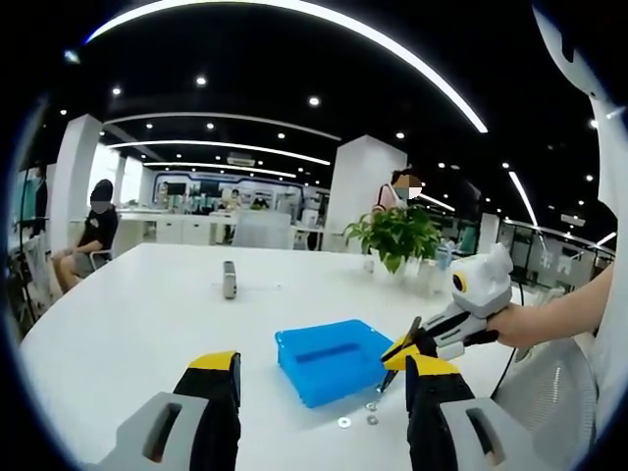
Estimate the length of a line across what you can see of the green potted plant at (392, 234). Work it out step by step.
Actual span ~ 22.6 cm
Opposite edges: (382, 211), (405, 264)
Span in the image = sqrt((405 - 382)**2 + (264 - 211)**2) = 58 px
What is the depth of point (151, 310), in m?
0.32
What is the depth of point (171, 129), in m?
2.93
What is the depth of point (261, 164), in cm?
491.9
